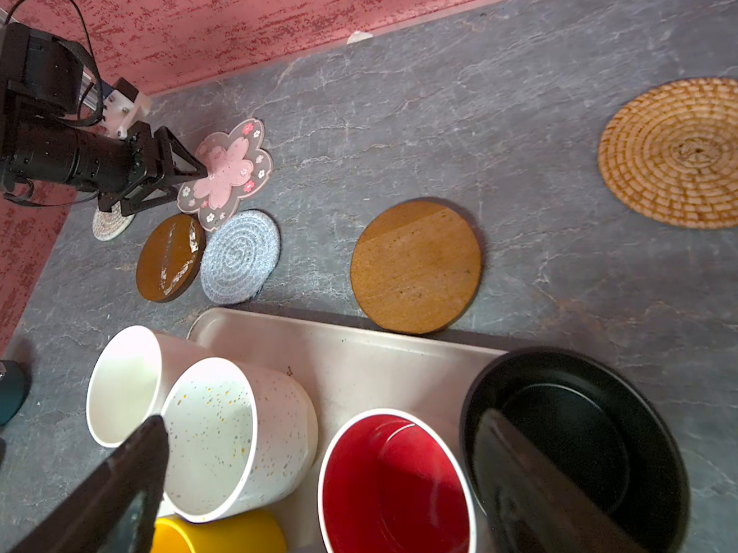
Taking x to grow rightward, would the offset dx = x_object - x_centre for the black cup at (601, 421) be positive or negative?
positive
Would the rattan round be cut away before the middle if you cropped the photo bit by bit from its left side?
no
Moving the red-lined cup at (390, 490) only sideways to close the gap with the rattan round, does it go left or right?
right
If the speckled white cup at (216, 433) were stacked directly on top of the red-lined cup at (390, 490), which way would the speckled white cup at (216, 433) have to shift sideways in the image: right or left?
right
